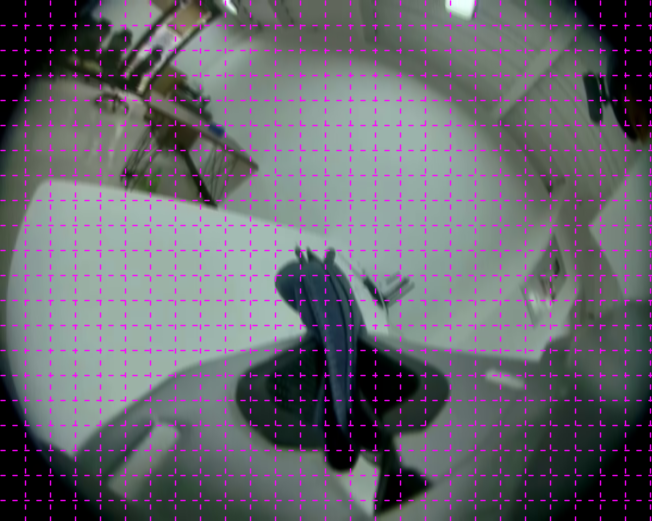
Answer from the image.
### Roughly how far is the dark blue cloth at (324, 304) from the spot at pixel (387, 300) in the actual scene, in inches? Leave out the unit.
32.4

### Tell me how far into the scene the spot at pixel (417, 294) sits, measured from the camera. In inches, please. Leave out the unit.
37.5

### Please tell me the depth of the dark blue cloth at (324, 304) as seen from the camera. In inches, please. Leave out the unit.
3.7

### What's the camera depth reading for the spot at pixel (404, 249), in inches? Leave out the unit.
37.9

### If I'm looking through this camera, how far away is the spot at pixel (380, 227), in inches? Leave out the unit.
39.0

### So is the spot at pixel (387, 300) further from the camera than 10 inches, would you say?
yep

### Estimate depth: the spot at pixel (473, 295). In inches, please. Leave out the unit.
32.9

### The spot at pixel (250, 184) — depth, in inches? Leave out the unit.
47.3

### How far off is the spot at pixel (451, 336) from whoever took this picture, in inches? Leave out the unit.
33.6

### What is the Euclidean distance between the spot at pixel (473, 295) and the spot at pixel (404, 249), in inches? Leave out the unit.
24.0

